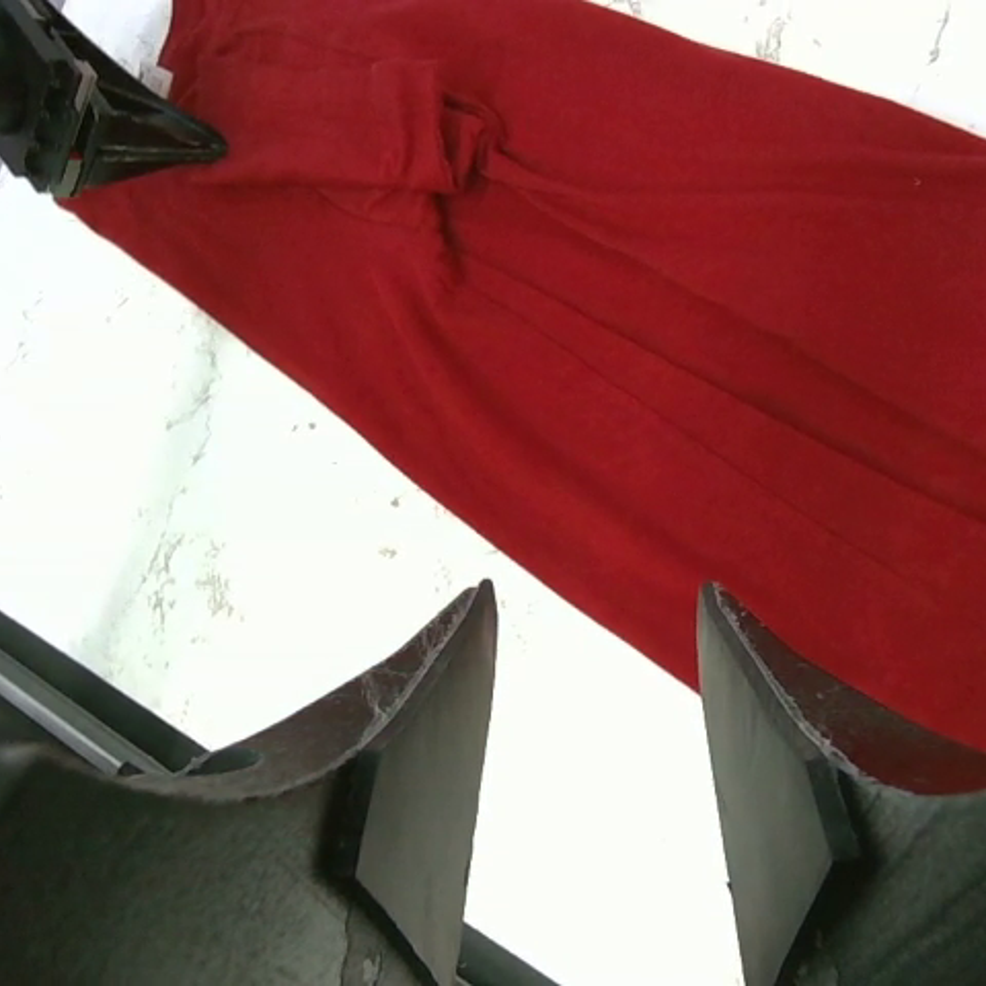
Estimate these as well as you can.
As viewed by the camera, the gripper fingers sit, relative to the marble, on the right.
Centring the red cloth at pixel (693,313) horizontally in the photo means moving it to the left.
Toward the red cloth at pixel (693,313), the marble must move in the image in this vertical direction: up.
